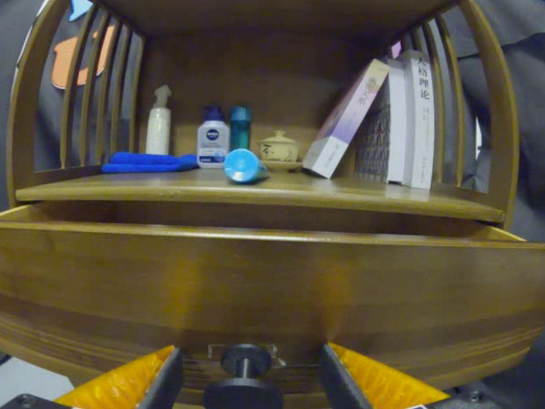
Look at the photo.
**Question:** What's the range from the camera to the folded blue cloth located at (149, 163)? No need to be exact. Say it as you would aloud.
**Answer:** four hundred eleven millimetres

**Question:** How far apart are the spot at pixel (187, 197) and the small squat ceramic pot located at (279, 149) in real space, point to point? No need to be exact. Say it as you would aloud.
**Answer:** two hundred ninety millimetres

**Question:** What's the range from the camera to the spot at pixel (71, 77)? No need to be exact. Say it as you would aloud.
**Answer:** two hundred eighty-three millimetres

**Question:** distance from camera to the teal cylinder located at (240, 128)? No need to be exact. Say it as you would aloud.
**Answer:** five hundred nineteen millimetres

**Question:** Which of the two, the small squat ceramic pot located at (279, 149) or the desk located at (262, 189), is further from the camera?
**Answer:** the small squat ceramic pot

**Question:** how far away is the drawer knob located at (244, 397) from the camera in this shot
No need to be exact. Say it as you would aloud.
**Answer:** ninety-four millimetres

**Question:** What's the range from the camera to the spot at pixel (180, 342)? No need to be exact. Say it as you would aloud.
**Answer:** one hundred twenty-nine millimetres

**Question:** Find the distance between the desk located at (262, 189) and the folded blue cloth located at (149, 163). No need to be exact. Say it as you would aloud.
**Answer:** two hundred seventy-one millimetres

